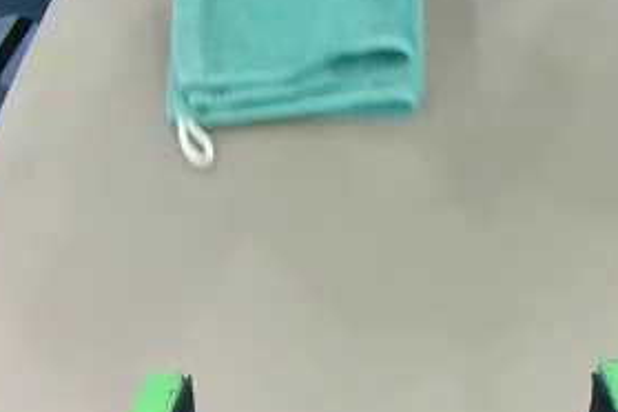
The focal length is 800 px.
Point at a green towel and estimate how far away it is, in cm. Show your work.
Location: (297, 18)
Edges: (173, 28), (421, 28)
Size in the image = 421 − 173 = 248 px
Actual size ≈ 16.6 cm
Distance = focal length × actual size / size in the image = 800 × 16.6 / 248 = 53.5 cm
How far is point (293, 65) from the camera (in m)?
0.508
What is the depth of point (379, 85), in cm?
51.0
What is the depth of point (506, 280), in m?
0.445
